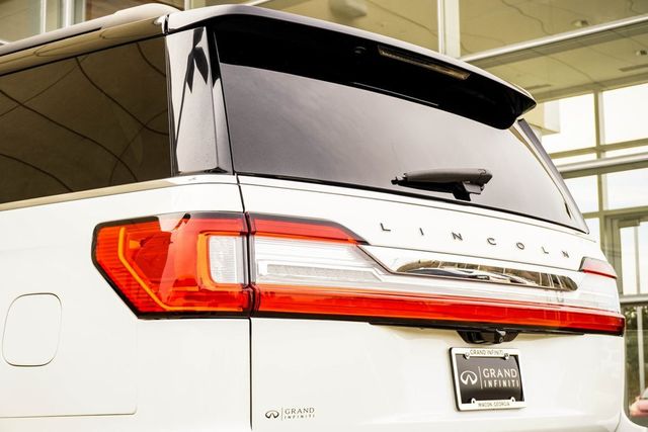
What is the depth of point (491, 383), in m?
3.062
